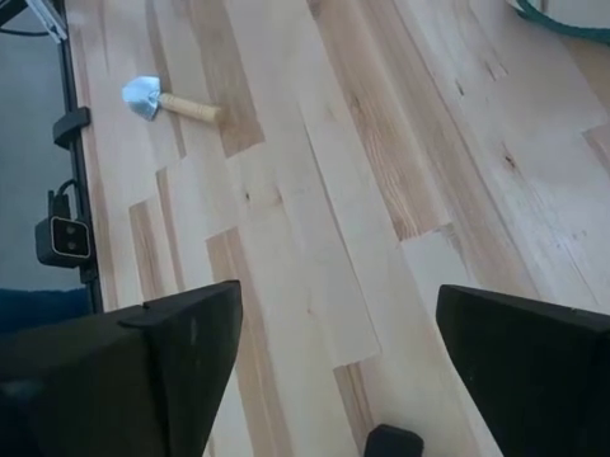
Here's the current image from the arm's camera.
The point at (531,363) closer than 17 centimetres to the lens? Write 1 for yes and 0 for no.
1
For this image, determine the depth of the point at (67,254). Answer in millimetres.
434 millimetres
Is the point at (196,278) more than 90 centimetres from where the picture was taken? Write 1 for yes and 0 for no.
0
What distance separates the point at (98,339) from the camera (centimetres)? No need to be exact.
6 centimetres
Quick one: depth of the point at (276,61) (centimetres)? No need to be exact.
43 centimetres
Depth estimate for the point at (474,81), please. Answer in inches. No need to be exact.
14 inches
